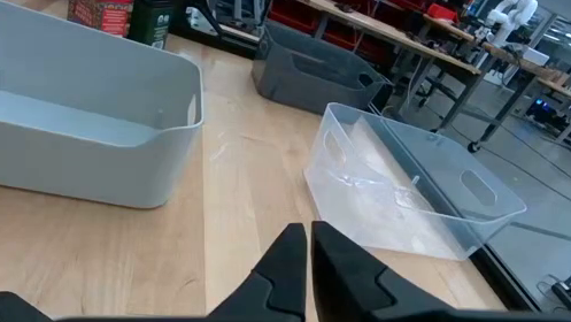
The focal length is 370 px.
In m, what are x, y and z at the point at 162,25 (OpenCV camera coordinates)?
(-0.166, -0.182, 0.498)

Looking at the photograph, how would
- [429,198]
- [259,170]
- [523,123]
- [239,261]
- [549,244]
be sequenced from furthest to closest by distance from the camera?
1. [523,123]
2. [549,244]
3. [429,198]
4. [259,170]
5. [239,261]

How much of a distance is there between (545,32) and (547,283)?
2.869 metres

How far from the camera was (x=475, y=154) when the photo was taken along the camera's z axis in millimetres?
3872

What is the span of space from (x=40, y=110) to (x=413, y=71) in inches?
165.73

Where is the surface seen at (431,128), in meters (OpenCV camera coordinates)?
(1.502, -0.334, 3.923)

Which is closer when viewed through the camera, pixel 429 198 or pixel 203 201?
pixel 203 201

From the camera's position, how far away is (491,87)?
13.463 ft

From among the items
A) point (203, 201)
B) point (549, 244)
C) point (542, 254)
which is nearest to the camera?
point (203, 201)

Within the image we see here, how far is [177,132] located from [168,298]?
0.105 meters

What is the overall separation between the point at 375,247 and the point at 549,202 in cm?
396.8

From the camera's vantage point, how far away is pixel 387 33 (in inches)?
125.51

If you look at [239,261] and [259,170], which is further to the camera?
[259,170]

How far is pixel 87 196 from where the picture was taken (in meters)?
0.257

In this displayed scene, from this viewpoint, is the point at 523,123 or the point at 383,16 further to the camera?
the point at 523,123

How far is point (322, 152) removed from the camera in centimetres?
39.0

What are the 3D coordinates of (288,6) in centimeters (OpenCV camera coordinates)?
(2.4, -133.5, 326.1)

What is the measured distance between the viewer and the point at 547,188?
3881 millimetres

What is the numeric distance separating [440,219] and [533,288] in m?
2.272

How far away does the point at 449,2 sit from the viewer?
3.569m

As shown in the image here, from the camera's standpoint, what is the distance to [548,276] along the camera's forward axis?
2.320m

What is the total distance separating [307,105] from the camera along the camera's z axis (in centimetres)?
58.3

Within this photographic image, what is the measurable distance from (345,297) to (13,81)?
0.374 m
